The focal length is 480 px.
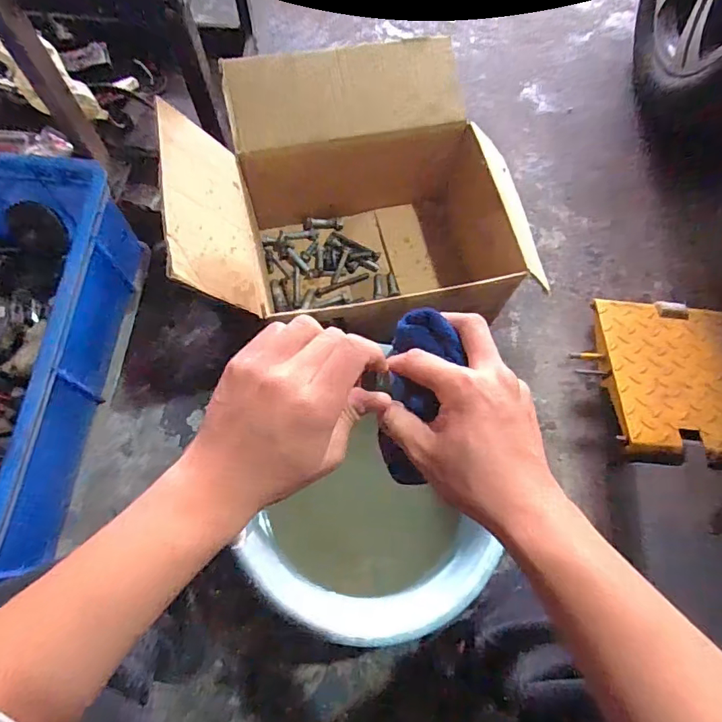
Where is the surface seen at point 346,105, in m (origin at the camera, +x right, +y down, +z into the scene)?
(-0.025, -0.447, 0.842)

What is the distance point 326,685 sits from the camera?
28.56 inches

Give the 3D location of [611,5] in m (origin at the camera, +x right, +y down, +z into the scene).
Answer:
(0.662, -0.939, 1.274)

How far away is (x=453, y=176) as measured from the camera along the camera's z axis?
0.889 m

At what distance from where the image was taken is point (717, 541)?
697 mm

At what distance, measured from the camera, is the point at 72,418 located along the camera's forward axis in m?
0.558

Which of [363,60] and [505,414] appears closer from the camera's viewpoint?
[505,414]

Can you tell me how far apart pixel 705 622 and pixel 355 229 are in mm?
854

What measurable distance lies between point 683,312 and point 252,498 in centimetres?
92.3

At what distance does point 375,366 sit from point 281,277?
684 mm

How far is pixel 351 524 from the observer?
74.4cm

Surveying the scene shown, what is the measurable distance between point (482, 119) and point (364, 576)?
3.406 feet

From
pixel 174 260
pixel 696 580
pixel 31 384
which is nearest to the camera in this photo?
pixel 31 384

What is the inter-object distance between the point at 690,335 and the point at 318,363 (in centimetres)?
88.5

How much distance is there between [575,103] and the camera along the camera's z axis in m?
1.126

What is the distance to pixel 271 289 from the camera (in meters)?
0.905

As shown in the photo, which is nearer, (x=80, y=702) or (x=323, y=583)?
(x=80, y=702)

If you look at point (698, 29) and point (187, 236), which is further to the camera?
point (698, 29)

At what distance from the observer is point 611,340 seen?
2.857ft

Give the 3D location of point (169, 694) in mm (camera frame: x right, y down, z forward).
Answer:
(-274, 476, 689)

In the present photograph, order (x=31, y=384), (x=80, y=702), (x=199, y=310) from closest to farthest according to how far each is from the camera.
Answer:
(x=80, y=702), (x=31, y=384), (x=199, y=310)

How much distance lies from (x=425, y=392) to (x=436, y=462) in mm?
43

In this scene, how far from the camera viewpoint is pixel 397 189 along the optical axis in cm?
94.5
